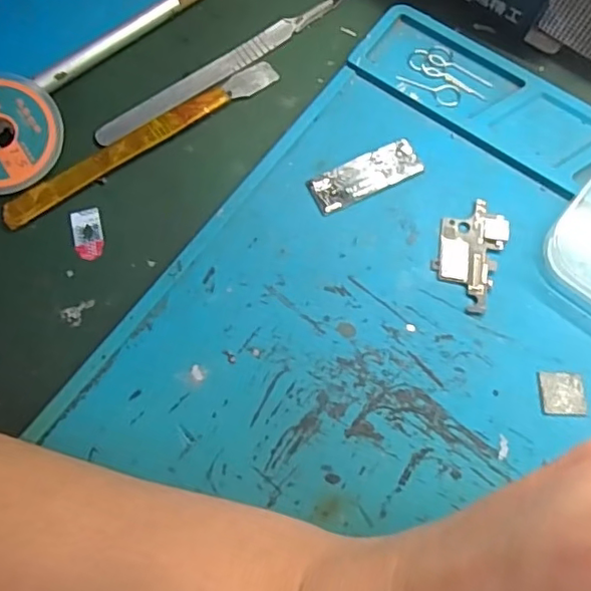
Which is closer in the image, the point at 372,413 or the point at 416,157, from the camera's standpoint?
the point at 372,413

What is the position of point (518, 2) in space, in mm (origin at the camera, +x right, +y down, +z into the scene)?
(88, -116, 228)

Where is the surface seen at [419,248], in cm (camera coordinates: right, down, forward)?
(4.5, -1.8, 22.1)

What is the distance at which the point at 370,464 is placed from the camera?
0.20m

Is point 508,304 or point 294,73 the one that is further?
point 294,73

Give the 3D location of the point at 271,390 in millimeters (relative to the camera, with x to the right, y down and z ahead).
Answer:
(-8, 31, 204)

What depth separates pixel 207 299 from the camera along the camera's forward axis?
0.21m

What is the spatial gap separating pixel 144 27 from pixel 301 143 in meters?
0.09

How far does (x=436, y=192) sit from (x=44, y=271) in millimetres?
147

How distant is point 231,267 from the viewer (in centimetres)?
21.5

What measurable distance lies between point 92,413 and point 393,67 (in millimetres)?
175

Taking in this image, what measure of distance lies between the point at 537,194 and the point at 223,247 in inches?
4.74

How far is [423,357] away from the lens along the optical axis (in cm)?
21.0

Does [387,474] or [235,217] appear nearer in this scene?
[387,474]

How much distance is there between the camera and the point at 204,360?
0.21 meters

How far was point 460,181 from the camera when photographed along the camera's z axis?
8.98 inches

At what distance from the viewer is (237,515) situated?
6.30 inches

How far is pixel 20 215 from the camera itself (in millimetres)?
215

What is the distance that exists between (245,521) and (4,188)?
145mm

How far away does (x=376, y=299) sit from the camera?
0.21 meters

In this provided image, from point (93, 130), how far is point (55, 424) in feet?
0.36
